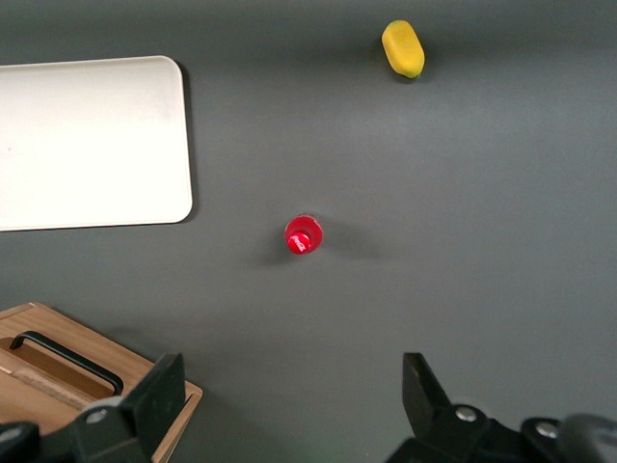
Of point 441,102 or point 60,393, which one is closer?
point 60,393

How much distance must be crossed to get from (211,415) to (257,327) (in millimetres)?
190

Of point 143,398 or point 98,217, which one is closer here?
point 143,398

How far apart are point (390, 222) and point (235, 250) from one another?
26.8cm

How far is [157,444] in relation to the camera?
0.387 ft

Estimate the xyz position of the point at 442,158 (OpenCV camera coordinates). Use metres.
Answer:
(0.214, -0.121, 0.614)

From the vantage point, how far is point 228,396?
0.670 m

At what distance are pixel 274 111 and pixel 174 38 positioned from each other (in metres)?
0.202

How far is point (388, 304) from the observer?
0.643m

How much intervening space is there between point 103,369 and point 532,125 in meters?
0.776

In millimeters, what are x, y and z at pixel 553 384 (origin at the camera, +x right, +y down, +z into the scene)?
(428, 271, 654)

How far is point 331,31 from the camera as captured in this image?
1.950ft

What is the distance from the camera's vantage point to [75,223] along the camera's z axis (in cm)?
63.7

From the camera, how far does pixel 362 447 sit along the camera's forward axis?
2.213 feet

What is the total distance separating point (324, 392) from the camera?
66.4 centimetres

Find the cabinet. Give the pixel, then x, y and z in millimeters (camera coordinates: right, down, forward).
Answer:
(97, 351), at (-362, 201, 620)

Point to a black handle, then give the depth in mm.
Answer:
(67, 356), 545 mm

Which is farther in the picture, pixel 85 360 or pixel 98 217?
pixel 98 217

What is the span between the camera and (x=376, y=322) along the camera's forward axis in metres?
0.648
